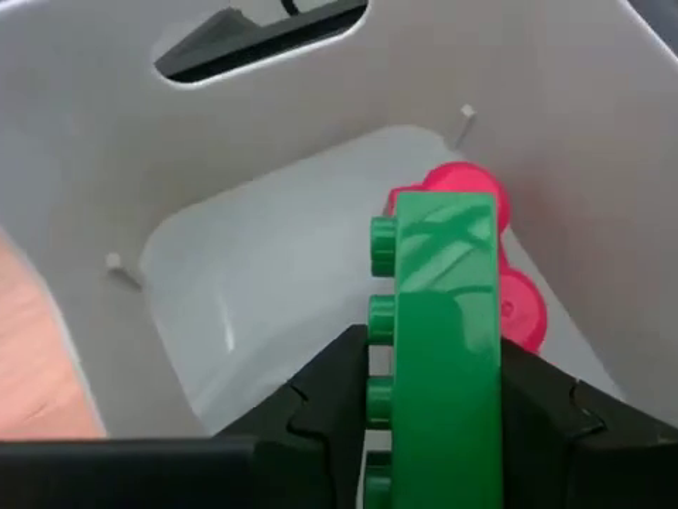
1. For this image, determine the depth of the green block @ <439, 318>.
It's about 9 centimetres away.
2. closer to camera: the grey bin @ <82, 156> or the pink block @ <465, 176>?
The grey bin, I think.
3. Does the camera see the spot at pixel <425, 91> from a shorter distance than the spot at pixel <356, 424>? (Y/N)
N.
